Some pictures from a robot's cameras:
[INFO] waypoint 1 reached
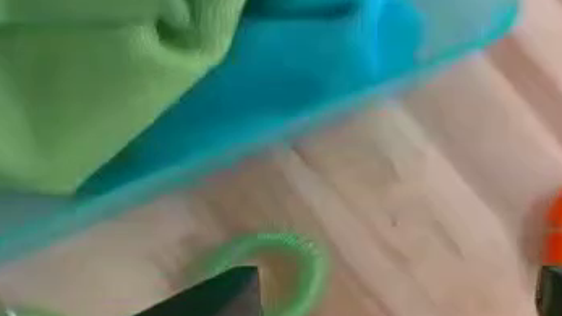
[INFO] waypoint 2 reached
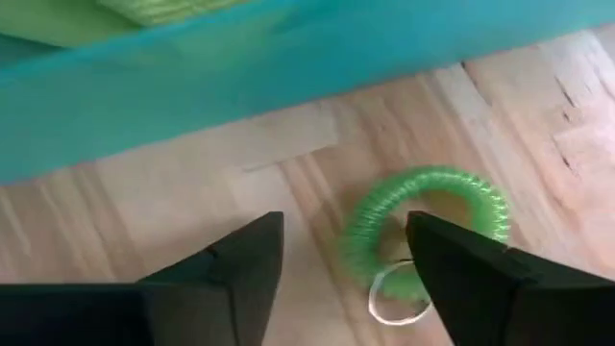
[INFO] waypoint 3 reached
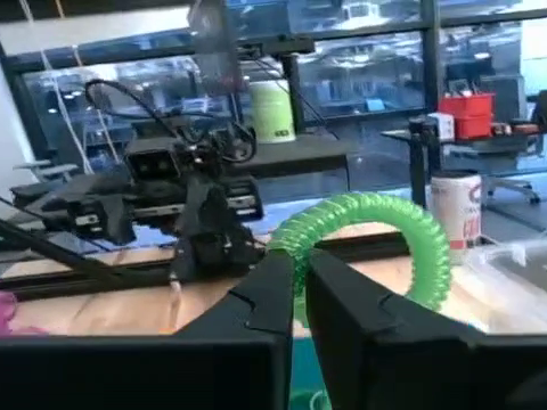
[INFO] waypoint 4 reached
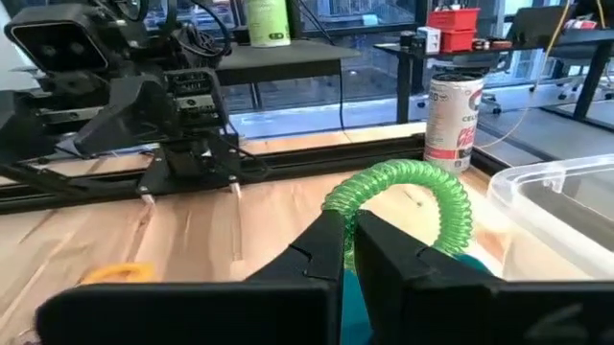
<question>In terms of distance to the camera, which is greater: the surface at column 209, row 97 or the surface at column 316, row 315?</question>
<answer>surface at column 209, row 97</answer>
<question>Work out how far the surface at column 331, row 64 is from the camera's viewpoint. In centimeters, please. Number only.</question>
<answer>72.1</answer>
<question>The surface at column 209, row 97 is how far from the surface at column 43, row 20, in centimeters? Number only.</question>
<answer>11.5</answer>
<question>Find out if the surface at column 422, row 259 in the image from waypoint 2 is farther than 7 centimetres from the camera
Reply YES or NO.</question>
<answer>YES.</answer>
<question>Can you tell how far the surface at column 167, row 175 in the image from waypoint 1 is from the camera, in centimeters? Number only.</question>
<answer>20.8</answer>
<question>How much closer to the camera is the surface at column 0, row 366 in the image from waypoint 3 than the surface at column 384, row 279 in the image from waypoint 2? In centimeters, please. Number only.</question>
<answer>7.3</answer>
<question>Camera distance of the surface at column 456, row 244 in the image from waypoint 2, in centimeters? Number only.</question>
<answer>7.5</answer>
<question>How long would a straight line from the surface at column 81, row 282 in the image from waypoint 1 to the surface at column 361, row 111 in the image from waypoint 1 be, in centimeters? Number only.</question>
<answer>12.7</answer>
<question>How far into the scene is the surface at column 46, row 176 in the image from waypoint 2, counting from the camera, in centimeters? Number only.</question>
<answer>11.5</answer>
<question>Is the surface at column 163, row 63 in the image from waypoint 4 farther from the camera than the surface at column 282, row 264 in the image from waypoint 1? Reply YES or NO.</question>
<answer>YES.</answer>
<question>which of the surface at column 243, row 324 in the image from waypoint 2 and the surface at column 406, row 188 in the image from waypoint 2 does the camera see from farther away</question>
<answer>surface at column 406, row 188 in the image from waypoint 2</answer>
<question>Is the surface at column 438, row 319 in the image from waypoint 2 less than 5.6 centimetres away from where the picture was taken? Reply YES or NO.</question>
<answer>NO.</answer>
